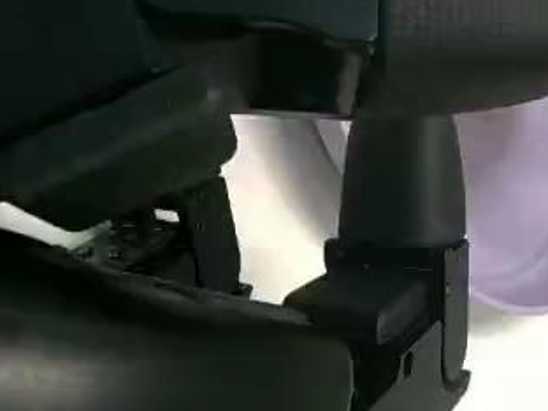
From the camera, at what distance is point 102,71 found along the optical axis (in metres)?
0.06

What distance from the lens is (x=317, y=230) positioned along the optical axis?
22.3cm

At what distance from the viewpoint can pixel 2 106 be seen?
0.209 ft

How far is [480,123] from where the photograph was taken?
0.28 metres
